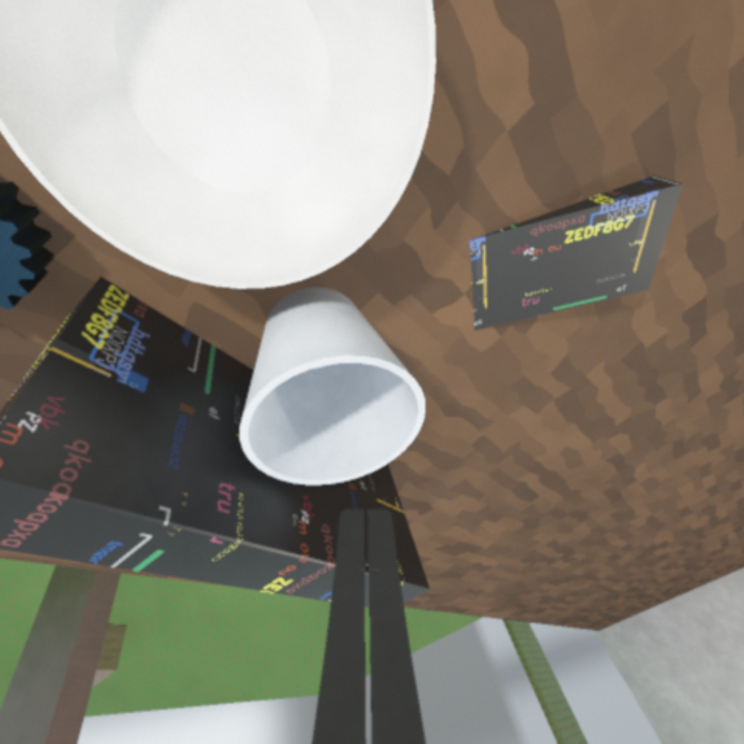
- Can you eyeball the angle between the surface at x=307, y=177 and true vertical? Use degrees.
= 58
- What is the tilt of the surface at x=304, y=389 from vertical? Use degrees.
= 9
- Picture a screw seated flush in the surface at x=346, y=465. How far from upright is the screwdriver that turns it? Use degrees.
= 81
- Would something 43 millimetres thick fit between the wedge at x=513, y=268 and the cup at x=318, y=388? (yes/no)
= Yes
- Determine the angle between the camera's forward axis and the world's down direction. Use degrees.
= 43
